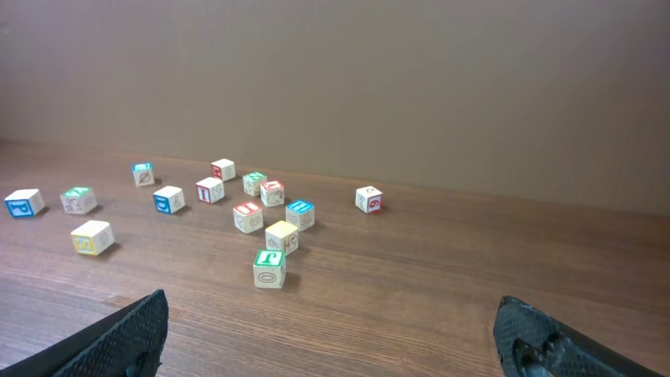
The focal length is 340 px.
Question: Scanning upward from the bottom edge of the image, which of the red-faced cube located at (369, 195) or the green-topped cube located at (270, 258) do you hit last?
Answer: the red-faced cube

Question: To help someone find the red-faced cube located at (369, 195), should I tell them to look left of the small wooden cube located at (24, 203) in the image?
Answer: no

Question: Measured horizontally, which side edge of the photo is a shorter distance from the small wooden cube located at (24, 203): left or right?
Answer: left

